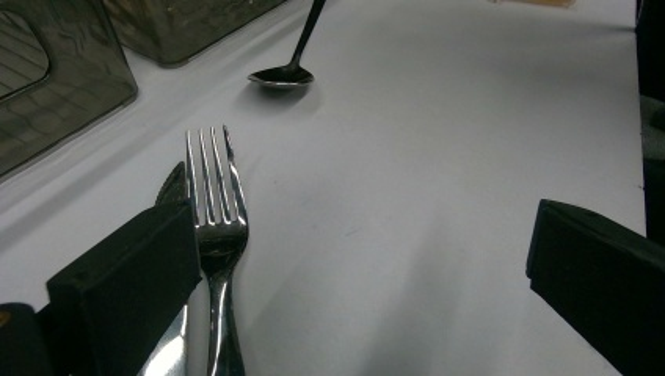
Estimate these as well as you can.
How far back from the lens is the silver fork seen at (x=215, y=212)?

5.7 inches

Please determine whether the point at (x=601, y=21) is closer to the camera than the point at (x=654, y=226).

No

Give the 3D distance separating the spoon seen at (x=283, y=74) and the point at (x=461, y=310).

6.0 inches

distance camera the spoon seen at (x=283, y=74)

7.7 inches

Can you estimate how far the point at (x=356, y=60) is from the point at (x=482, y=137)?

3.8 inches

